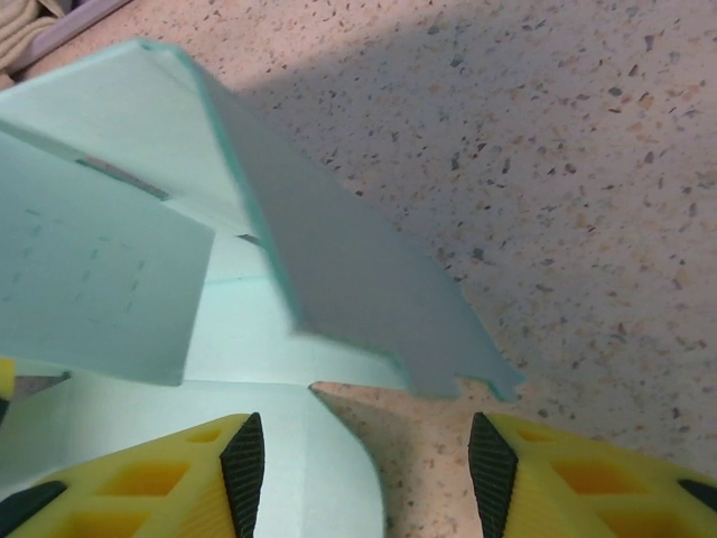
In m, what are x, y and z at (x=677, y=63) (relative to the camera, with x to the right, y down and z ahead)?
(0.085, -0.056, 0.116)

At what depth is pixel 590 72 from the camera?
0.126 metres

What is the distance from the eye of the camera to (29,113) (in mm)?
66

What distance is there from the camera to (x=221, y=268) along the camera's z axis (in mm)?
165

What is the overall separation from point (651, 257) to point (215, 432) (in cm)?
11.0

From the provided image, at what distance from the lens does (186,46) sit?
22.1 centimetres

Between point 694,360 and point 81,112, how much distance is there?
0.440ft

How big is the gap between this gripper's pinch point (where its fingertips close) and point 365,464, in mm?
48

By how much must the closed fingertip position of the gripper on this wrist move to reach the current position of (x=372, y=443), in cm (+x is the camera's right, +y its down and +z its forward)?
(0.2, 1.8, 4.2)

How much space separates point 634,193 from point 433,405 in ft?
0.262

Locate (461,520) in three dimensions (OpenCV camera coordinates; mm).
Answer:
(28, 68, 119)

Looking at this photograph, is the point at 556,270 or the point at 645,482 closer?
the point at 645,482

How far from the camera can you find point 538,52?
0.135 m

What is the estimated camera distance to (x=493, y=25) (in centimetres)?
14.4

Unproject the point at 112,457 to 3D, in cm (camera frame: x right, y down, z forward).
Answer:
(-4.0, 3.0, 7.0)

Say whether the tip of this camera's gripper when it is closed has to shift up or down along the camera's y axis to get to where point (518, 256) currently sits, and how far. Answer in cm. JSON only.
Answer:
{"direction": "up", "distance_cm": 4.0}

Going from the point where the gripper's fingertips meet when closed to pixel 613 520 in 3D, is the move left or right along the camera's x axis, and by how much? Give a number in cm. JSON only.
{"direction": "right", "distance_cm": 3.1}

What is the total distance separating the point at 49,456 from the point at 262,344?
136 millimetres

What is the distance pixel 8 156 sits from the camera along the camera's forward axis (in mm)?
75

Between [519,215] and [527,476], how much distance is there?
8.2 cm

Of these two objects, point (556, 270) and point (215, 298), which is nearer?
point (556, 270)

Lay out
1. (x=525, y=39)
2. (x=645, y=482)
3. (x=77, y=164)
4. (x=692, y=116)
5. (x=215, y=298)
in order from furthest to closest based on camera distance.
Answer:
(x=215, y=298), (x=525, y=39), (x=692, y=116), (x=77, y=164), (x=645, y=482)

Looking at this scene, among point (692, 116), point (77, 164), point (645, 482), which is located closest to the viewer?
point (645, 482)

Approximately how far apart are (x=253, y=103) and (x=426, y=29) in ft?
0.259

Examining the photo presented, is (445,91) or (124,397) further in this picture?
(124,397)

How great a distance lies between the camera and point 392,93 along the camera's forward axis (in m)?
0.157

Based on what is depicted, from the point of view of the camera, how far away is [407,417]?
13.2cm
